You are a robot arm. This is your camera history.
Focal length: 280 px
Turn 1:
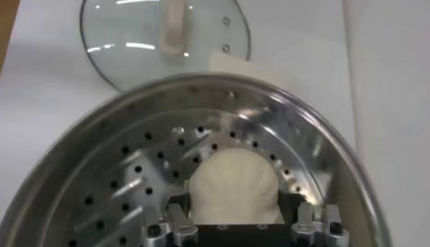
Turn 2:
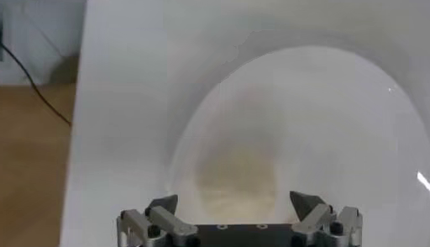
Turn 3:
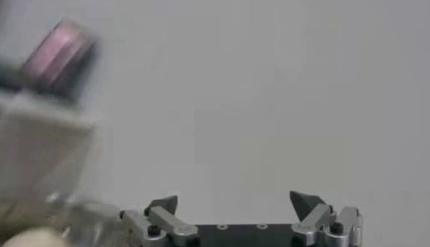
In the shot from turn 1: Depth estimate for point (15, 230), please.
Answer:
0.171 metres
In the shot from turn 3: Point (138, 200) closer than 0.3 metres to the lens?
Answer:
no
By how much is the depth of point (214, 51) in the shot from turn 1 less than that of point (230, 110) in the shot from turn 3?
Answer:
0.164 metres
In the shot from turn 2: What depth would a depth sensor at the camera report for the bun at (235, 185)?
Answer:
0.287 metres
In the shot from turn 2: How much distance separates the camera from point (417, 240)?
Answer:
0.329 metres
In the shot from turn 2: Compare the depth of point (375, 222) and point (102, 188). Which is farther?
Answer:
point (375, 222)
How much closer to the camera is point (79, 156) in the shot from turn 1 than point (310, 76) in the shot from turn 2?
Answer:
0.066 metres
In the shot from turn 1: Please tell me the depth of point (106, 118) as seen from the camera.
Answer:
0.230 metres
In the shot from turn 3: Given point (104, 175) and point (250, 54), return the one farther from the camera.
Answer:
point (104, 175)
